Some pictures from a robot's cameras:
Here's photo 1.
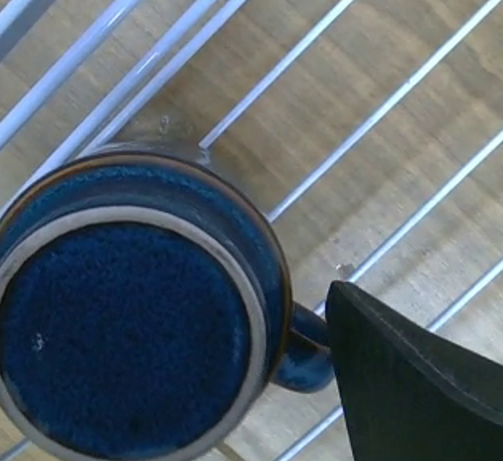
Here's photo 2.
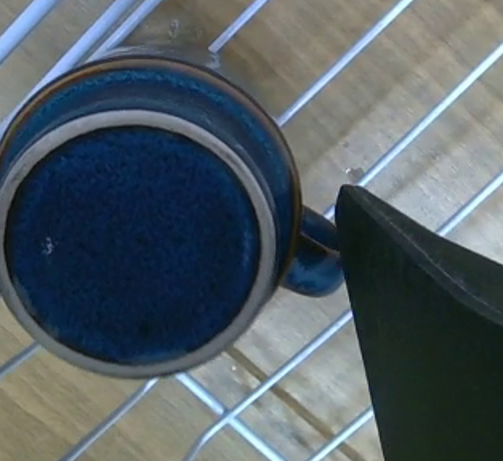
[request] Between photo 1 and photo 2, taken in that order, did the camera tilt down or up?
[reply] Down.
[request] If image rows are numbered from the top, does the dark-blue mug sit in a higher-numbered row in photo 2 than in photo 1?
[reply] No.
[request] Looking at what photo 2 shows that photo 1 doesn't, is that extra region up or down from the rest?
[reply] Down.
